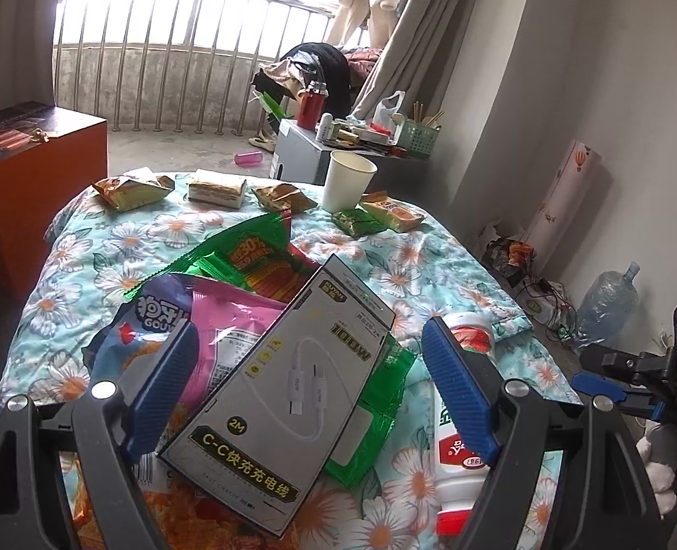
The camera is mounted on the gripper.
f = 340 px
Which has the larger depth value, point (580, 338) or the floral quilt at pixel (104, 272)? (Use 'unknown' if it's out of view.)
point (580, 338)
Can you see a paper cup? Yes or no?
yes
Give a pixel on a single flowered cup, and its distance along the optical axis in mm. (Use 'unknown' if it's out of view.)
unknown
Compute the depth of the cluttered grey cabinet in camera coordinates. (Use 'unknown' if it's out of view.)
about 1142 millimeters
